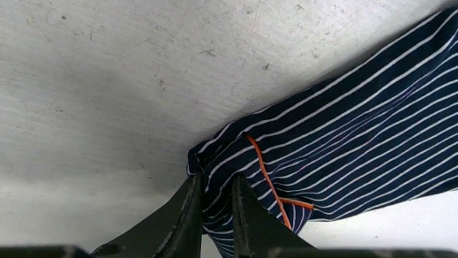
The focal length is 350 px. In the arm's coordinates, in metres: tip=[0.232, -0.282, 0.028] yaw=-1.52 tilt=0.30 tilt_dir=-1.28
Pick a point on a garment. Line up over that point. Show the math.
Garment: pixel (416, 123)
Where the gripper would land: (217, 172)
Gap right in the picture ≈ 0.098 m
Gap up in the picture ≈ 0.004 m
Picture right, in the arm's axes = (cos(yaw), sin(yaw)) = (cos(-1.52), sin(-1.52)) = (0.051, -0.999)
Picture up, in the arm's axes = (-sin(yaw), cos(yaw)) = (0.999, 0.051)
Move = gap right × picture right + gap up × picture up = 0.098 × (0.051, -0.999) + 0.004 × (0.999, 0.051) = (0.009, -0.098) m
New position = tip + move = (0.232, -0.282) + (0.009, -0.098) = (0.241, -0.380) m
Distance to move = √(0.009² + (-0.098)²) = 0.098 m
Lined up before the move (within 0.02 m)? 0.098 ≥ 0.02, so no
